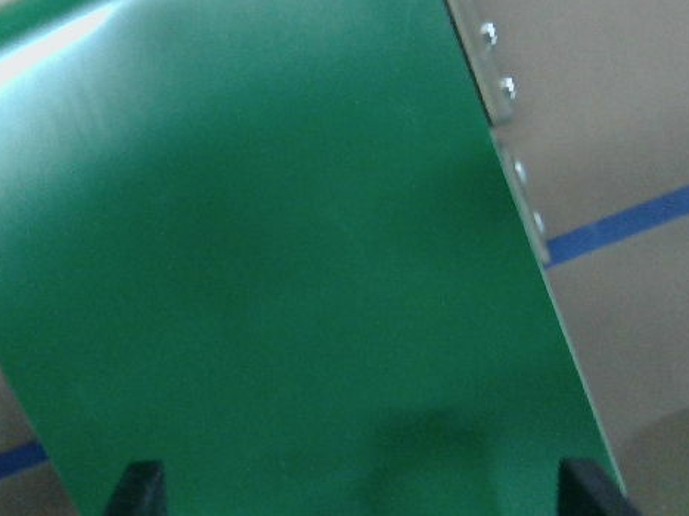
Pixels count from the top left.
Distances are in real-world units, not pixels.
Let me check the distance from the point at (58, 307) to the point at (446, 257).
Around 4.2in.
Let me check the distance from the point at (289, 272) to the point at (295, 105).
Around 1.8in.
Let me check the distance from the point at (540, 96) to the point at (666, 479).
Around 6.2in.
The point at (540, 96): more than 6in from the lens or not? Yes or no?
Yes
Is the point at (666, 479) located more distant from the camera compared to the point at (58, 307)? Yes or no?
Yes
If you measured from the camera, would the point at (573, 152) or the point at (295, 105) be closer?
The point at (295, 105) is closer.
The point at (289, 272) is less than 5in from camera, true? Yes or no?
No
